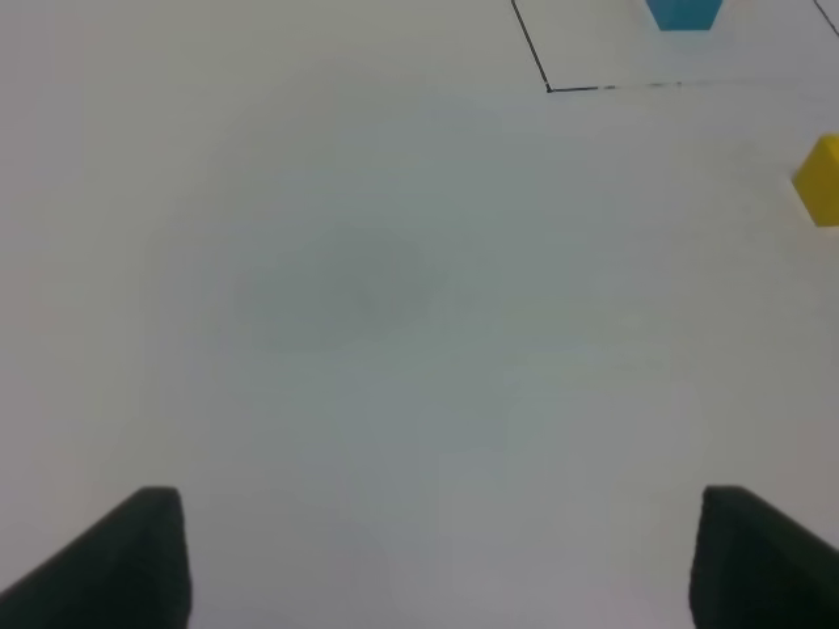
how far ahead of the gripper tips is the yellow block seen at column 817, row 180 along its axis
Approximately 362 mm.
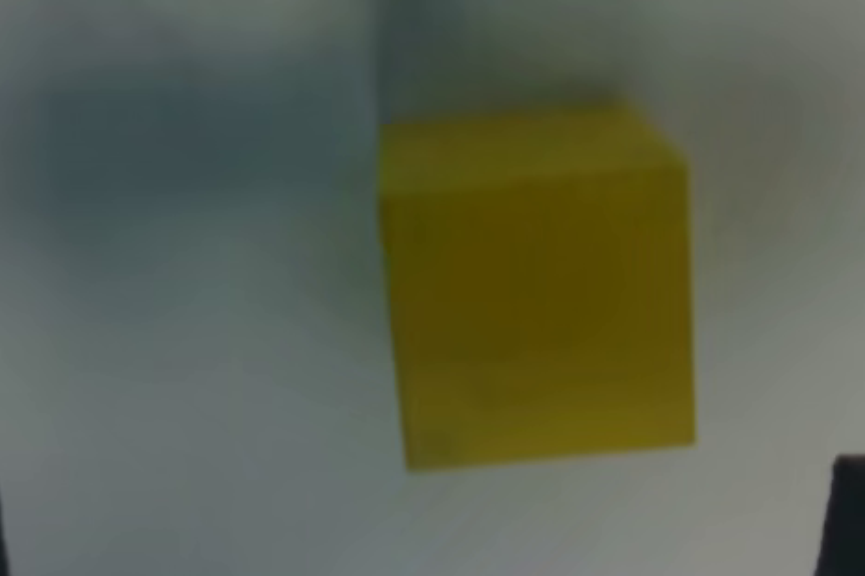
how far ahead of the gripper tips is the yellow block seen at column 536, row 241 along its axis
Approximately 32 mm.
